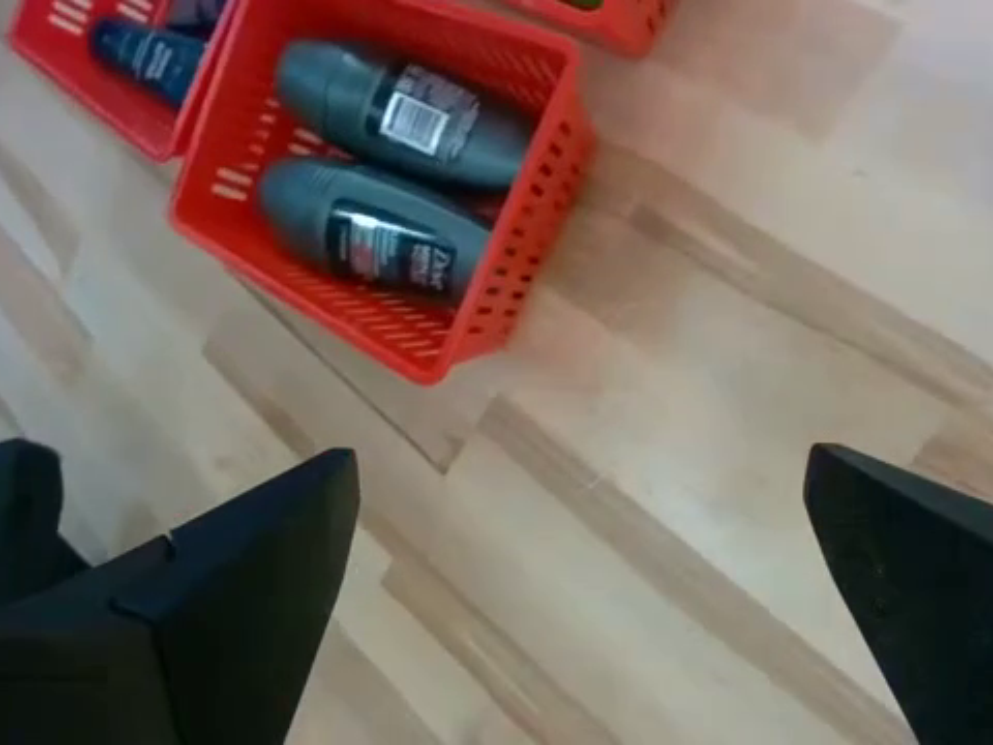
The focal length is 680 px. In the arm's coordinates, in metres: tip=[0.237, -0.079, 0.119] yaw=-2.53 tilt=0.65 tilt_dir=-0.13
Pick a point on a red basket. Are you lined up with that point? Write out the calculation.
Red basket: at (512, 58)
Spot straight below the gripper: (757, 450)
Offset right in the picture ≈ -0.066 m
Offset up in the picture ≈ 0.127 m
Picture right, in the arm's axes = (cos(yaw), sin(yaw)) = (cos(-2.53), sin(-2.53)) = (-0.819, -0.574)
Picture up, in the arm's axes = (-sin(yaw), cos(yaw)) = (0.574, -0.819)
Move = offset right × picture right + offset up × picture up = -0.066 × (-0.819, -0.574) + 0.127 × (0.574, -0.819) = (0.127, -0.066) m
Target = tip + move = (0.237, -0.079) + (0.127, -0.066) = (0.364, -0.145) m
Length of the move = √(0.127² + (-0.066)²) = 0.143 m
Lined up (within 0.02 m)? 0.143 ≥ 0.02, so no
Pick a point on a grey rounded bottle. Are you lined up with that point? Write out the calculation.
Grey rounded bottle: at (383, 106)
Spot straight below the gripper: (757, 450)
Offset right in the picture ≈ -0.120 m
Offset up in the picture ≈ 0.123 m
Picture right, in the arm's axes = (cos(yaw), sin(yaw)) = (cos(-2.53), sin(-2.53)) = (-0.819, -0.574)
Picture up, in the arm's axes = (-sin(yaw), cos(yaw)) = (0.574, -0.819)
Move = offset right × picture right + offset up × picture up = -0.120 × (-0.819, -0.574) + 0.123 × (0.574, -0.819) = (0.169, -0.032) m
Target = tip + move = (0.237, -0.079) + (0.169, -0.032) = (0.406, -0.111) m
Length of the move = √(0.169² + (-0.032)²) = 0.172 m
Lined up (within 0.02 m)? 0.172 ≥ 0.02, so no
